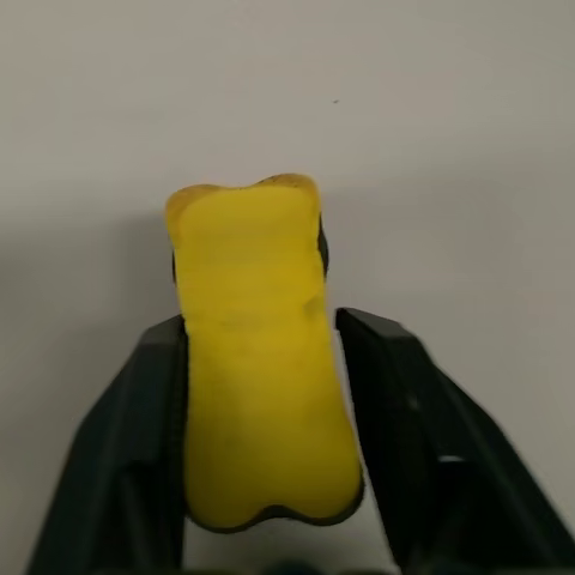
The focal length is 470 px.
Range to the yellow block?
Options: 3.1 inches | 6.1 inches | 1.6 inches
3.1 inches
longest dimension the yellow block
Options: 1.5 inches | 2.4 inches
2.4 inches
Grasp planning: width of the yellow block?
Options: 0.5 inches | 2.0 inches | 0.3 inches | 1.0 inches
1.0 inches
